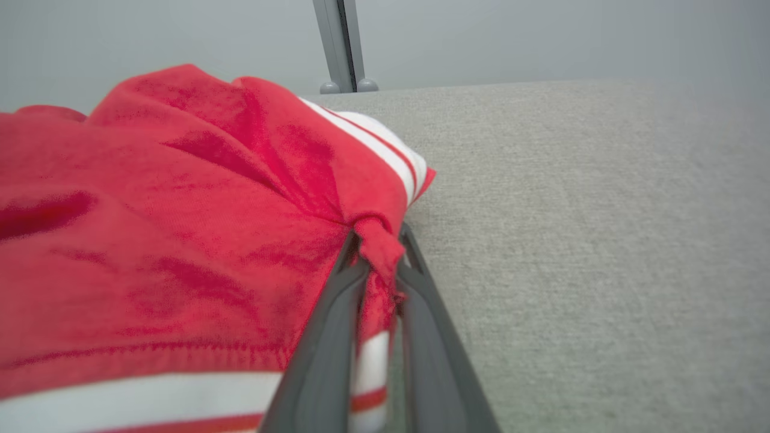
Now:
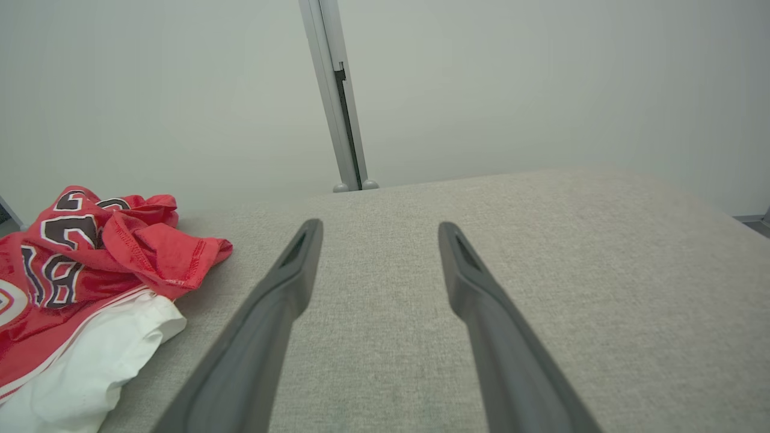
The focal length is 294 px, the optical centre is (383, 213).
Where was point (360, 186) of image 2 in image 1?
[354, 86]
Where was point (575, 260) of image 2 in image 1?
[703, 247]
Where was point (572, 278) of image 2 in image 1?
[701, 283]
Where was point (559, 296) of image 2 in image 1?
[683, 318]
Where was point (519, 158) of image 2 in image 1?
[566, 61]
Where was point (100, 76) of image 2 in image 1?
out of view
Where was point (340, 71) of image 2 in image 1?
out of view
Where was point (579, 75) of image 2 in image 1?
out of view
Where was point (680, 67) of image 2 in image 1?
out of view
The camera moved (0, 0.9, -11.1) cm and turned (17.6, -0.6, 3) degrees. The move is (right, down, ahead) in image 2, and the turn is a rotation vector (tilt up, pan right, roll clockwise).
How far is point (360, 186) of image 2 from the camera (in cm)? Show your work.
In image 1: (354, 86)
Lens distortion: small
Corrected for the turn = (354, 86) rotated by (-17.6, 0.6, -3) degrees = (355, 185)
Disparity in x = 355 − 360 = -5 px, too small to triangulate
Estimated depth ≈ 71.4 cm
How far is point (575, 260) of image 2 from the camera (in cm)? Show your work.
In image 1: (703, 247)
Lens distortion: too large to triangulate
Estimated depth ≈ 23.1 cm
